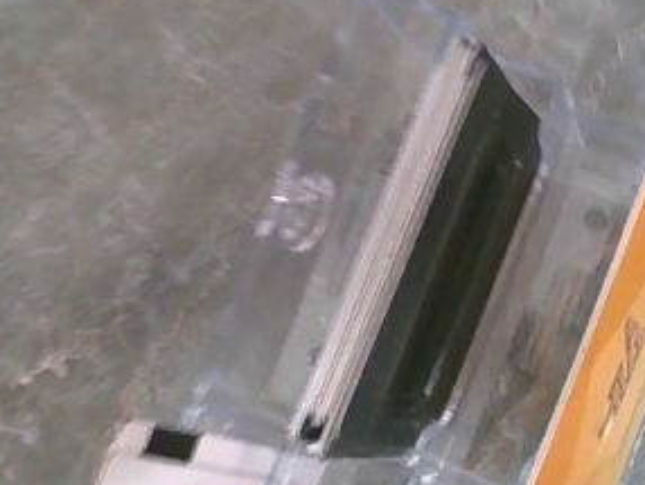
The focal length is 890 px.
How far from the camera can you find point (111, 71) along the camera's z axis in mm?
310

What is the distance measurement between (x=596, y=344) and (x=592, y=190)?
0.066 meters

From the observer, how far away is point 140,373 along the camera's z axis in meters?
0.295

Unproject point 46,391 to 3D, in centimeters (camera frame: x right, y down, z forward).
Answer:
(-9.5, 5.1, 30.1)

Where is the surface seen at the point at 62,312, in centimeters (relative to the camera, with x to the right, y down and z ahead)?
(-9.0, 2.4, 30.3)

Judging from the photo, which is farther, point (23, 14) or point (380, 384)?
point (23, 14)

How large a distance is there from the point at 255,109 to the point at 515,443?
0.135 metres

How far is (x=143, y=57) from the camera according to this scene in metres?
0.308

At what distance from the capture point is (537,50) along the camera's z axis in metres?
0.281

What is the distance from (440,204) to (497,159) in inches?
1.04

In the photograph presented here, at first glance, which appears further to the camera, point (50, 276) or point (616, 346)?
point (50, 276)

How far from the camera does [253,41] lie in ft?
0.986

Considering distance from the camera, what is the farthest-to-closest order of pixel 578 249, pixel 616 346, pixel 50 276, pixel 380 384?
pixel 50 276
pixel 578 249
pixel 616 346
pixel 380 384

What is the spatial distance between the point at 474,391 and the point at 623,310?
0.197 feet

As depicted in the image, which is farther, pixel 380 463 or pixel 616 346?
pixel 380 463

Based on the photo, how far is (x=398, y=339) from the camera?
19.0 cm

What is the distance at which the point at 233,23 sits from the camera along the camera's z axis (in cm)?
30.3

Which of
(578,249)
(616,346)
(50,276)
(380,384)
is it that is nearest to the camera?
(380,384)

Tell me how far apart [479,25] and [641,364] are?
0.116 meters

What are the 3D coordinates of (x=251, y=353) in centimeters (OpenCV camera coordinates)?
(-2.3, 3.6, 28.8)

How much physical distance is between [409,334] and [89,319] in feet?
0.479

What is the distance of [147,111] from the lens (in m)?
0.306

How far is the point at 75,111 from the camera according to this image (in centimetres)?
31.1
